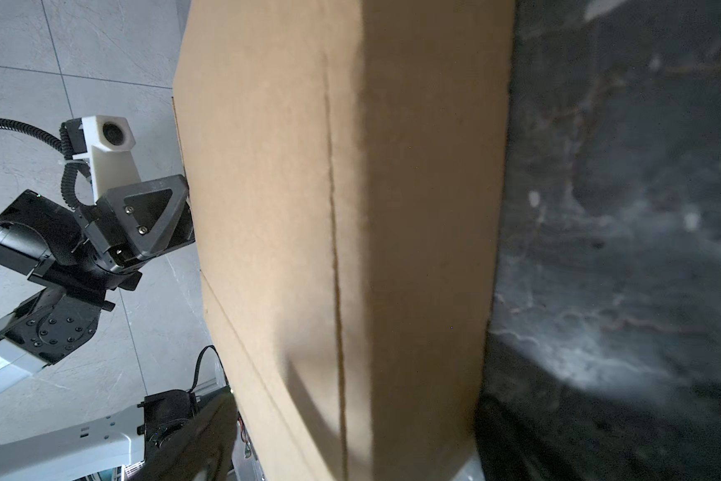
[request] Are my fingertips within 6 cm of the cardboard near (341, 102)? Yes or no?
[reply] no
